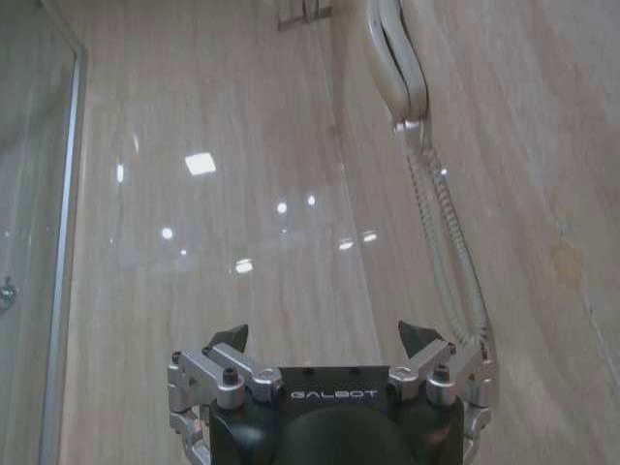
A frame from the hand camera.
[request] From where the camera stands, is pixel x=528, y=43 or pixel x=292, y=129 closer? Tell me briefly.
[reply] The nearer one is pixel x=528, y=43.
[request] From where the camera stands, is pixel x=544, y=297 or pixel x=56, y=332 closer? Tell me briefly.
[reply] The nearer one is pixel x=544, y=297.
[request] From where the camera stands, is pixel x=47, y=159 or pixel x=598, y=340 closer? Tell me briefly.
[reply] The nearer one is pixel x=598, y=340.
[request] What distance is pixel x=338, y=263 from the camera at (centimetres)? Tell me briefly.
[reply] The camera is 109.8 centimeters from pixel x=338, y=263.
